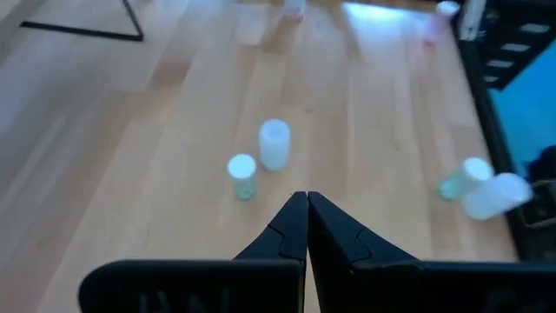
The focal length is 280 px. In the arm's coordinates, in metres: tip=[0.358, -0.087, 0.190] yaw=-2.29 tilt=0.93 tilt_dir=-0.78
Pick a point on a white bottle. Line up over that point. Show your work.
White bottle: pixel (505, 192)
Where the gripper would land: (274, 290)
Offset right in the picture ≈ 0.223 m
Offset up in the picture ≈ 0.079 m
Picture right, in the arm's axes = (cos(yaw), sin(yaw)) = (cos(-2.29), sin(-2.29)) = (-0.659, -0.752)
Picture up, in the arm's axes = (-sin(yaw), cos(yaw)) = (0.752, -0.659)
Move = offset right × picture right + offset up × picture up = 0.223 × (-0.659, -0.752) + 0.079 × (0.752, -0.659) = (-0.088, -0.220) m
Target = tip + move = (0.358, -0.087) + (-0.088, -0.220) = (0.270, -0.307) m
Length of the move = √((-0.088)² + (-0.220)²) = 0.237 m
Lined up to begin with (within 0.02 m)? 0.237 ≥ 0.02, so no
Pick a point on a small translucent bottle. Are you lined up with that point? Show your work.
Small translucent bottle: pixel (241, 164)
Where the gripper would land: (274, 290)
Offset right in the picture ≈ -0.037 m
Offset up in the picture ≈ 0.102 m
Picture right, in the arm's axes = (cos(yaw), sin(yaw)) = (cos(-2.29), sin(-2.29)) = (-0.659, -0.752)
Picture up, in the arm's axes = (-sin(yaw), cos(yaw)) = (0.752, -0.659)
Move = offset right × picture right + offset up × picture up = -0.037 × (-0.659, -0.752) + 0.102 × (0.752, -0.659) = (0.101, -0.039) m
Target = tip + move = (0.358, -0.087) + (0.101, -0.039) = (0.459, -0.126) m
Length of the move = √(0.101² + (-0.039)²) = 0.108 m
Lined up (within 0.02 m)? 0.108 ≥ 0.02, so no
